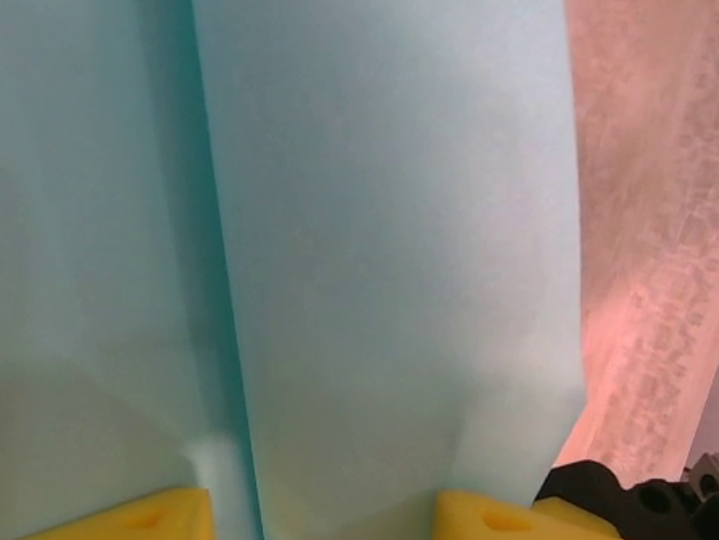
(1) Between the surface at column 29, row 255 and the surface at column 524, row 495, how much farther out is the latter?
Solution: 1.6 inches.
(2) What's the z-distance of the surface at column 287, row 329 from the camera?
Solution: 3.3 inches.
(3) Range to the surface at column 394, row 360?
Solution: 3.4 inches.
